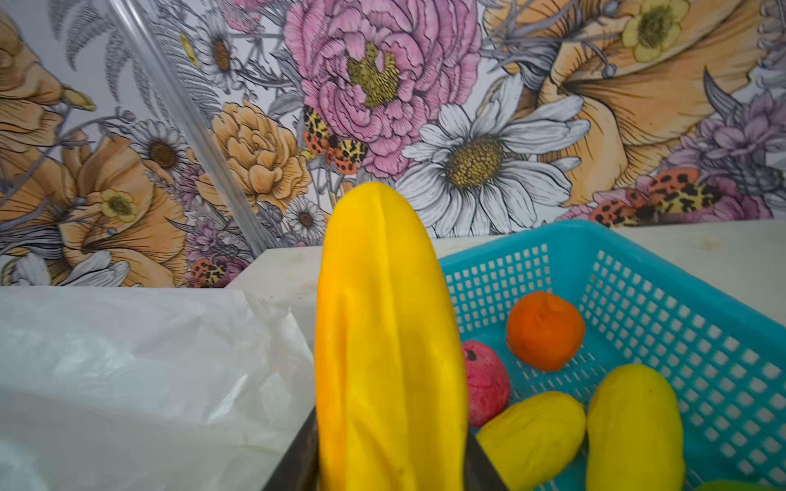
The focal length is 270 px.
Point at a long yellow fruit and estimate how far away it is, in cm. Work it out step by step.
Location: (389, 359)
Endpoints: (315, 340), (458, 335)
Apparent span = √((458 − 315)² + (340 − 335)²) = 143 px
Actual span ≈ 3.7 cm
Distance from the camera = focal length × actual span ÷ apparent span = 270 × 3.7 ÷ 143 = 7.0 cm
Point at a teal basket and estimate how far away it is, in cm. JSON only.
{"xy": [661, 321], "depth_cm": 23.3}
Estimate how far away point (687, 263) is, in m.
0.352
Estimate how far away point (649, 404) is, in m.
0.202
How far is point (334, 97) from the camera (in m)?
0.526
